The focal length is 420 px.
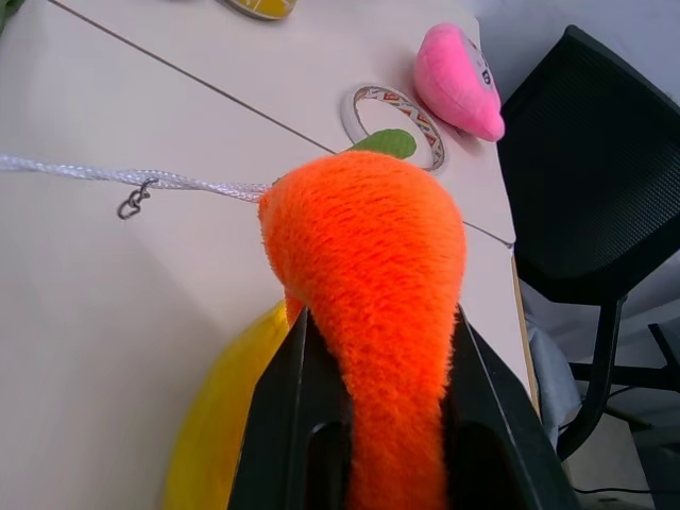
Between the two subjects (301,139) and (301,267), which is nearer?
(301,267)

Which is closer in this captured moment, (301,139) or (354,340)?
(354,340)

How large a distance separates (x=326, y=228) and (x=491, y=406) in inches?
1.40

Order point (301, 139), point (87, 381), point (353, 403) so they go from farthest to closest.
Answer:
point (301, 139) > point (87, 381) > point (353, 403)

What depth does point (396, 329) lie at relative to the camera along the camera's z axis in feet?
0.20

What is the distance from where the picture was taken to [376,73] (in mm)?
415

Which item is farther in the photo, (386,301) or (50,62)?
(50,62)

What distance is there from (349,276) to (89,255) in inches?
6.43

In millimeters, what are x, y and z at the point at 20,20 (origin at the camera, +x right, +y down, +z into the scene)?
(-165, -123, 219)

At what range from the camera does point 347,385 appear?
6.1 centimetres

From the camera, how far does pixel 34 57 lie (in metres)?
0.21

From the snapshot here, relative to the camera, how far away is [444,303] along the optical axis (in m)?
0.07

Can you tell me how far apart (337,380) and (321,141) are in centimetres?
26.9

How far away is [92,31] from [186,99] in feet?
0.21

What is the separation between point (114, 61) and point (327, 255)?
0.802 ft

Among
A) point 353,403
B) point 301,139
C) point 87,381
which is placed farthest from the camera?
point 301,139

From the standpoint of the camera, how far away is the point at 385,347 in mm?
60

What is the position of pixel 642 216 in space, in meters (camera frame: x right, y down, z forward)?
(0.572, -0.072, 0.772)

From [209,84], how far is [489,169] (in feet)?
1.06

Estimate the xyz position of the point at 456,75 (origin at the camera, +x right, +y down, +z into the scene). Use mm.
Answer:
(114, -168, 391)

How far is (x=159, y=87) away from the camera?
0.823ft

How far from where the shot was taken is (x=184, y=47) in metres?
0.28

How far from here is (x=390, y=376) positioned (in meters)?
0.06
